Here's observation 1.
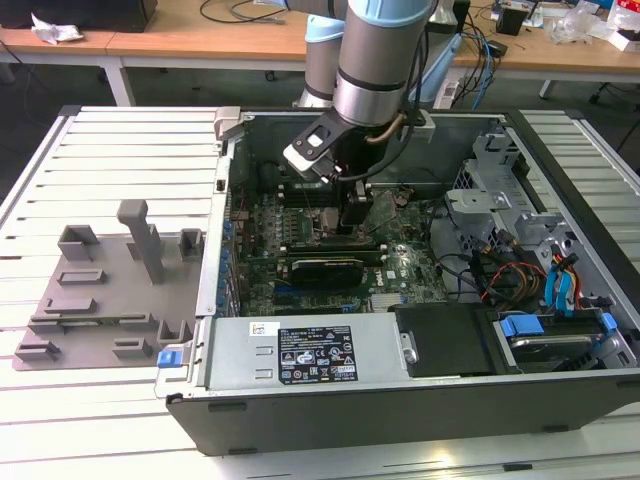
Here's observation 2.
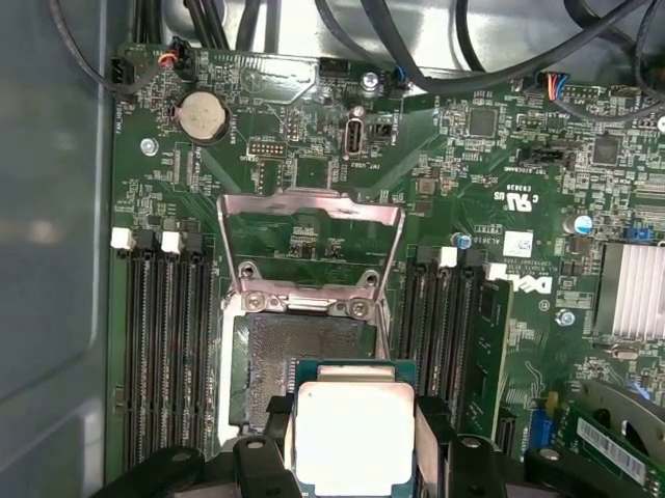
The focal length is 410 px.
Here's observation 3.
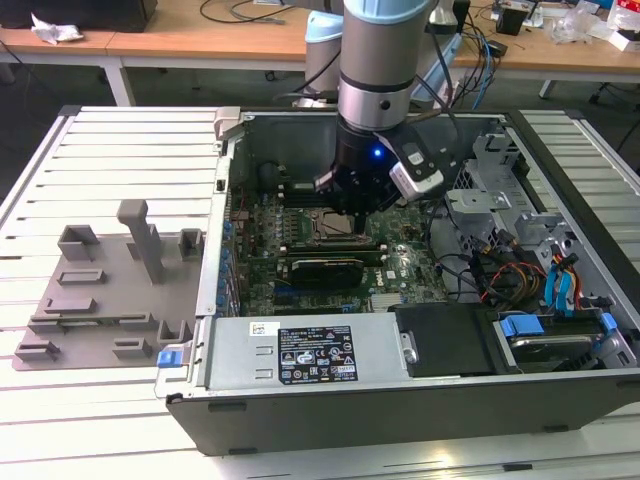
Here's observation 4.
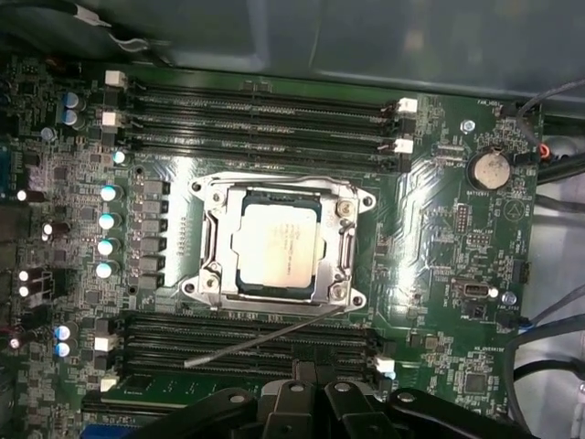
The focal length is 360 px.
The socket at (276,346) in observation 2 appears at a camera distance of seven inches.
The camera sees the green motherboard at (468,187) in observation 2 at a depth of seven inches.
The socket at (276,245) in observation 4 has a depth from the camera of eight inches.
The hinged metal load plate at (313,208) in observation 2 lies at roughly seven inches from the camera.
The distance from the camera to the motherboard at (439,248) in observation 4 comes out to eight inches.
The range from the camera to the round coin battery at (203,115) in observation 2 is seven inches.
